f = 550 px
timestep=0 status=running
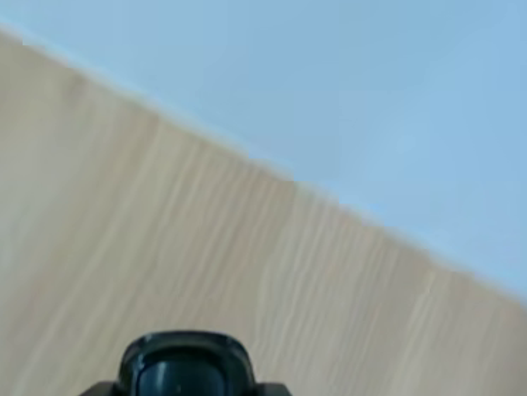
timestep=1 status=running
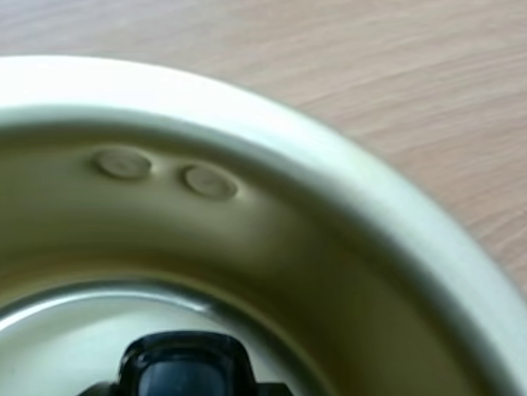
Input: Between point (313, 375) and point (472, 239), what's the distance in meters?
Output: I get 0.064m.
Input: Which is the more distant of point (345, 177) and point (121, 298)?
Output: That's point (121, 298).
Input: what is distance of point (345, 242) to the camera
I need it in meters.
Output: Roughly 0.090m.
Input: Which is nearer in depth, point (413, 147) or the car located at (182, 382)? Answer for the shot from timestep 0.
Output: The car located at (182, 382) sits closer.
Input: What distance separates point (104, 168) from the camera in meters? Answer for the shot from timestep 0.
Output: Its depth is about 0.289m.
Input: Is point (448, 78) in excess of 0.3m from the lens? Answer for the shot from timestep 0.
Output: No.
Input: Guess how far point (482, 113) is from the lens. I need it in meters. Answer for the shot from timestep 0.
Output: Around 0.198m.
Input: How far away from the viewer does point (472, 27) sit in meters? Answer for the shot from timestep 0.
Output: 0.172m or so.
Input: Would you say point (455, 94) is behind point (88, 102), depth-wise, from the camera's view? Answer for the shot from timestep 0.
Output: No.
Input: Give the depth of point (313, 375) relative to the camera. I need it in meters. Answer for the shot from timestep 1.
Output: Close to 0.133m.
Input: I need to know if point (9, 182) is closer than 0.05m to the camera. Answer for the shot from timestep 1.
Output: No.
